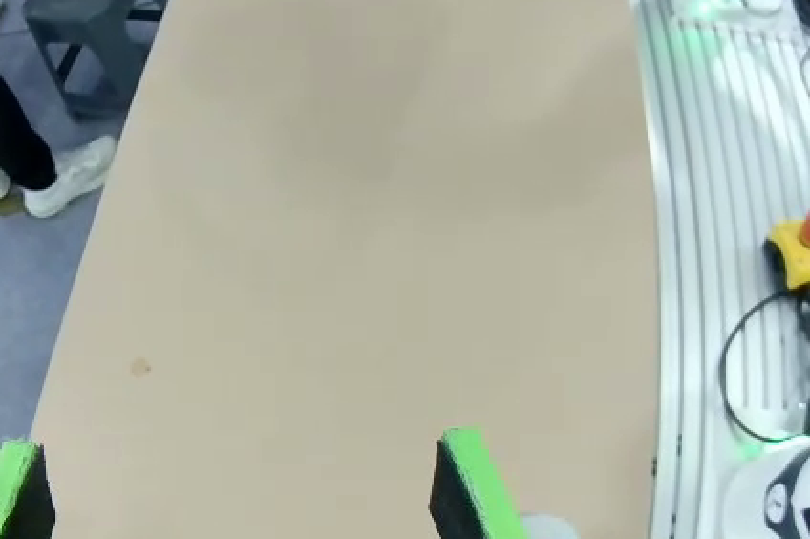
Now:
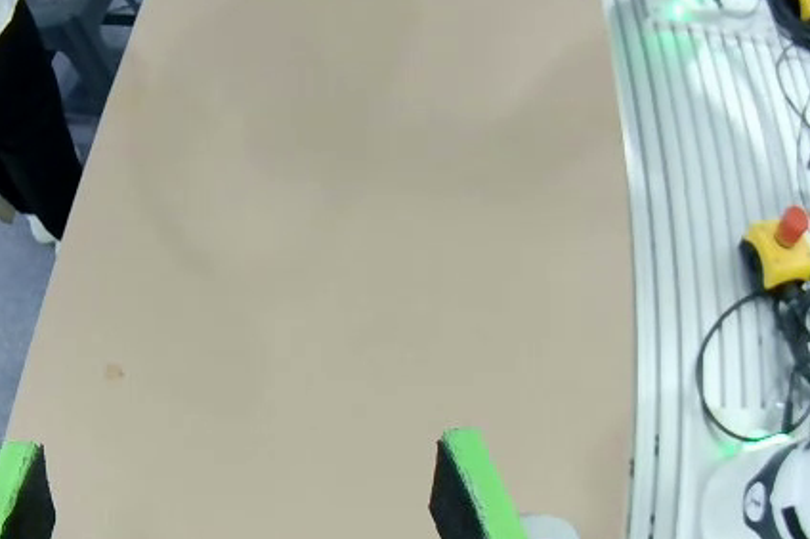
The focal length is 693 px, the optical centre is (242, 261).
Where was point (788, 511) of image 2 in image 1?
[808, 512]
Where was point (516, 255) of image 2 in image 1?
[542, 253]
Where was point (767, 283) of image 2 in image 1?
[790, 284]
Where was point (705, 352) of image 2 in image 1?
[728, 352]
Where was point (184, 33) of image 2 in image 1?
[210, 29]
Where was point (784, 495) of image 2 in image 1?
[805, 497]
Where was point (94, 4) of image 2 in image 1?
[119, 0]
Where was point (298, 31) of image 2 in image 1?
[325, 28]
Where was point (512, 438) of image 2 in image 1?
[536, 437]
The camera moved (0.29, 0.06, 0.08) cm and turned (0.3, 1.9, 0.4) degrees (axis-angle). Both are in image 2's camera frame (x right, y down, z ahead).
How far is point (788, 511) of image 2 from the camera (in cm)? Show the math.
In image 1: (808, 512)
Lens distortion: too large to triangulate
Estimated depth ≈ 44.4 cm
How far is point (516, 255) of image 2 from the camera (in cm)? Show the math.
In image 1: (542, 253)
Lens distortion: too large to triangulate
Estimated depth ≈ 64.2 cm
